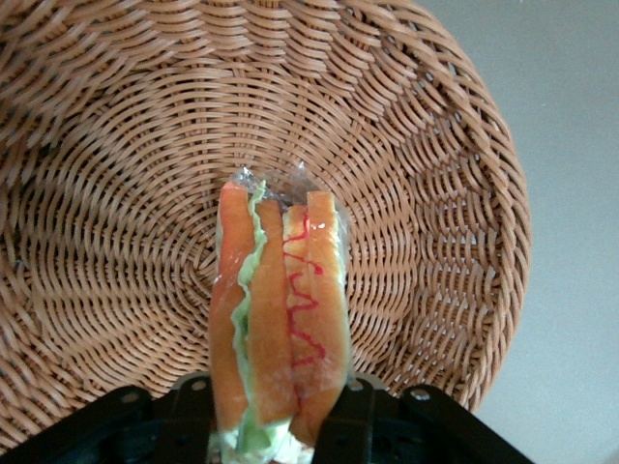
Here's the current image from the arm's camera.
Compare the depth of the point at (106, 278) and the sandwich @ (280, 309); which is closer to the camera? the sandwich @ (280, 309)
